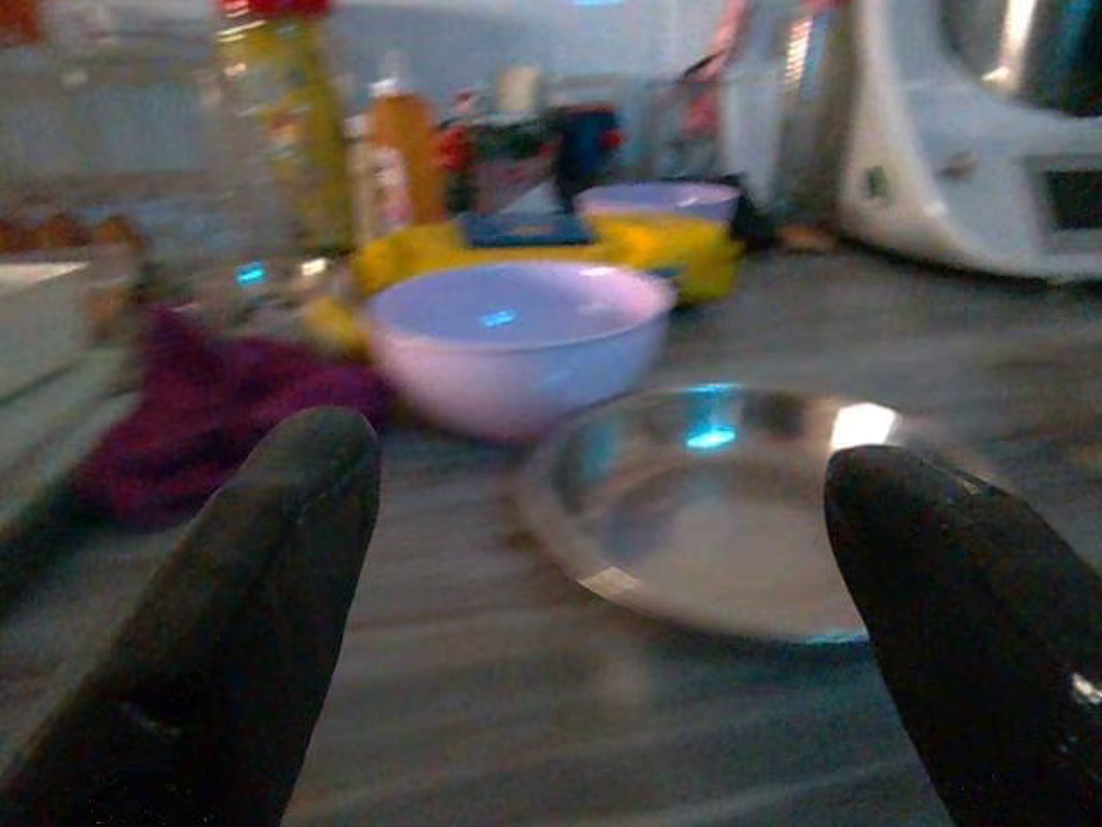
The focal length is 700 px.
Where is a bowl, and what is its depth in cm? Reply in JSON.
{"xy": [495, 352], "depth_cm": 27.5}
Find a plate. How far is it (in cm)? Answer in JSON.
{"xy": [675, 500], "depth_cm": 27.8}
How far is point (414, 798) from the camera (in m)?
0.172
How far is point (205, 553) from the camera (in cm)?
6.4
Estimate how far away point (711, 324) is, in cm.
48.5
